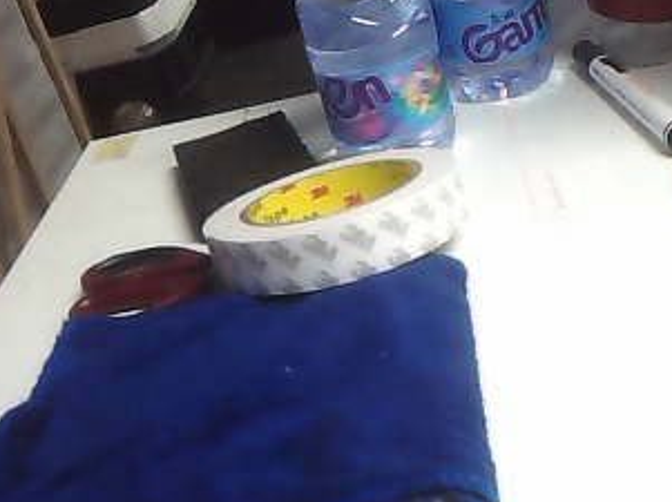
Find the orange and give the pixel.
not in this picture
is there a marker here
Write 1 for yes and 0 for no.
1
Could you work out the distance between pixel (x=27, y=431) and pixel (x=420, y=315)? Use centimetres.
around 14.6 centimeters
